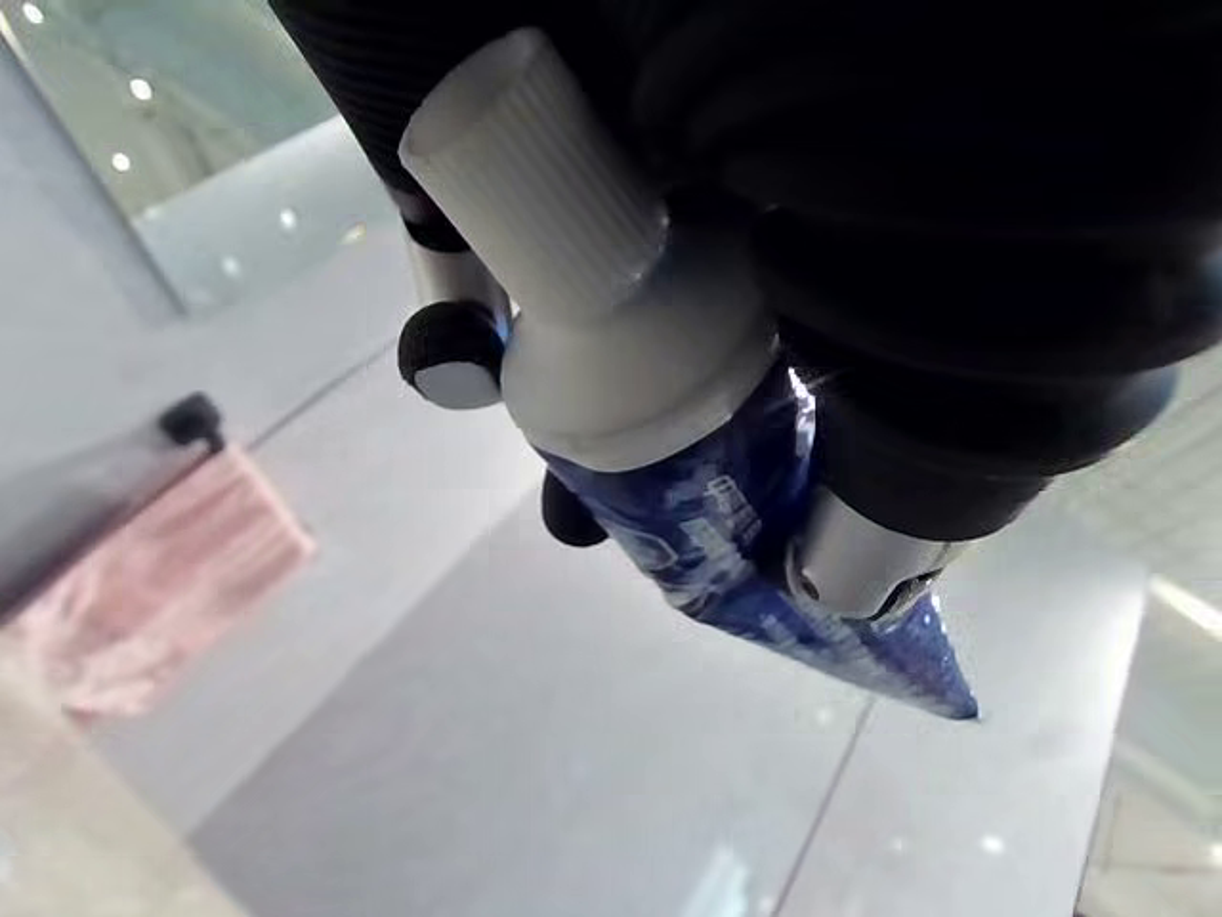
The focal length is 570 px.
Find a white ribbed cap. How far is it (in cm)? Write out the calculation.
Location: (506, 144)
Endpoints: (468, 240), (604, 129)
Apparent size = sqrt((604 - 468)**2 + (240 - 129)**2) = 176 px
Real size ~ 2.0 cm
Depth = focal length * real size / apparent size = 570 * 2.0 / 176 = 6.5 cm
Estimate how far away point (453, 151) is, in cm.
6.0
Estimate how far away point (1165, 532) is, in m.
1.703
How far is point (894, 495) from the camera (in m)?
0.074
